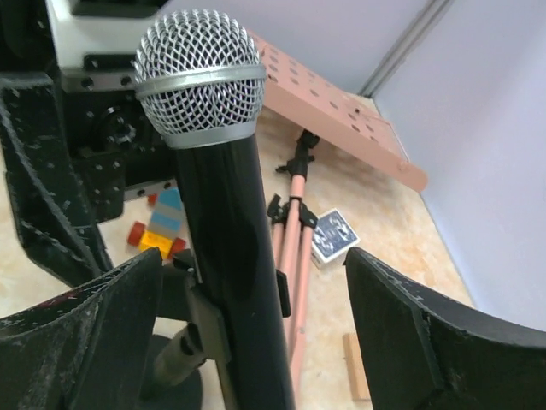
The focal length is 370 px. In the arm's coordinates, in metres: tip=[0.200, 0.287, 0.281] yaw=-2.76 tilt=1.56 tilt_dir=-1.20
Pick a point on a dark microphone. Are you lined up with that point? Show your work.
Dark microphone: at (199, 68)
Going straight down, the gripper lands at: (125, 396)
Gap right in the picture ≈ -0.044 m, ignoring height (the point only appears right of the landing spot because of the viewpoint)
Gap up in the picture ≈ 0.036 m
Picture right, in the arm's axes = (cos(yaw), sin(yaw)) = (cos(-2.76), sin(-2.76)) = (-0.928, -0.372)
Picture up, in the arm's axes = (-sin(yaw), cos(yaw)) = (0.372, -0.928)
Move = gap right · picture right + gap up · picture up = -0.044 · (-0.928, -0.372) + 0.036 · (0.372, -0.928) = (0.054, -0.017) m
Target = tip + move = (0.200, 0.287) + (0.054, -0.017) = (0.254, 0.270) m
Length of the move = √(0.054² + (-0.017)²) = 0.057 m
Lined up (within 0.02 m)? 0.057 ≥ 0.02, so no
